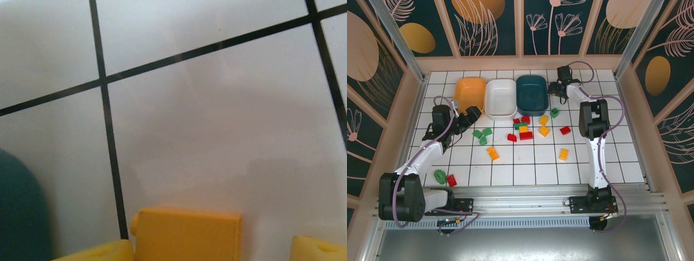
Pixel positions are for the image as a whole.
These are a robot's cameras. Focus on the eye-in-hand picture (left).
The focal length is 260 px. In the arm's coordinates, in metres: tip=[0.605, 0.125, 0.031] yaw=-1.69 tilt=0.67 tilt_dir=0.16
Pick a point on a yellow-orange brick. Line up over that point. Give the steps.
Yellow-orange brick: pixel (187, 255)
Where the gripper would land: (211, 251)
Error right in the picture ≈ -0.008 m
Error up in the picture ≈ -0.001 m
Picture right, in the arm's axes = (cos(yaw), sin(yaw)) = (cos(-1.69), sin(-1.69)) = (-0.119, -0.993)
Picture up, in the arm's axes = (-sin(yaw), cos(yaw)) = (0.993, -0.119)
Move = error right × picture right + error up × picture up = -0.008 × (-0.119, -0.993) + (-0.001) × (0.993, -0.119) = (0.000, 0.008) m
Target = tip + move = (0.605, 0.125) + (0.000, 0.008) = (0.605, 0.133) m
Length of the move = √(0.000² + 0.008²) = 0.008 m
Lined up to begin with (within 0.02 m)? 0.008 < 0.02, so yes
